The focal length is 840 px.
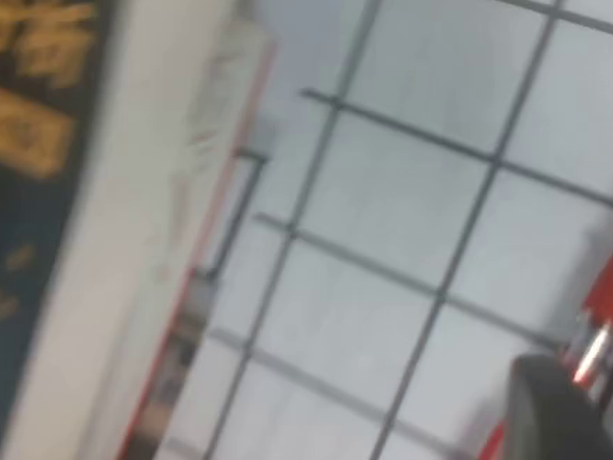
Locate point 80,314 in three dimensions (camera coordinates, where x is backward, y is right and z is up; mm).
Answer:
(-227, -61, -23)

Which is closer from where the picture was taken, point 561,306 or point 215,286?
point 561,306

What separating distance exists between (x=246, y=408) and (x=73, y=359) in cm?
5.9

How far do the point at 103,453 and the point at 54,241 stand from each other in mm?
81

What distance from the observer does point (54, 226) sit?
0.219 metres

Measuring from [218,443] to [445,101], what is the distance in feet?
0.415

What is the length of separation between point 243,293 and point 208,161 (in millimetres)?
44

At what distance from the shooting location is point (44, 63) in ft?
0.721

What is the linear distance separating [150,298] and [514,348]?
10.6 cm

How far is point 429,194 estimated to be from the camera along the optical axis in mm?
242

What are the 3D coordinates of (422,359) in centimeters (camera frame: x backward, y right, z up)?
(-24.2, 3.3, -3.7)

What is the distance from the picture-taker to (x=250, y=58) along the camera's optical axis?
24.9 centimetres

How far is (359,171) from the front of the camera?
25.0cm

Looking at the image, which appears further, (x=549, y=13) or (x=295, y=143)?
(x=295, y=143)

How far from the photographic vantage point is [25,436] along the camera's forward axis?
8.98 inches

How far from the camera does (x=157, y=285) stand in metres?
0.254

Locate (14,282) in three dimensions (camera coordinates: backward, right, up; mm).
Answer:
(-225, -77, -14)

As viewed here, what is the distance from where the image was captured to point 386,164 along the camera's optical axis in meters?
0.247

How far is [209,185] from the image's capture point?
255 millimetres
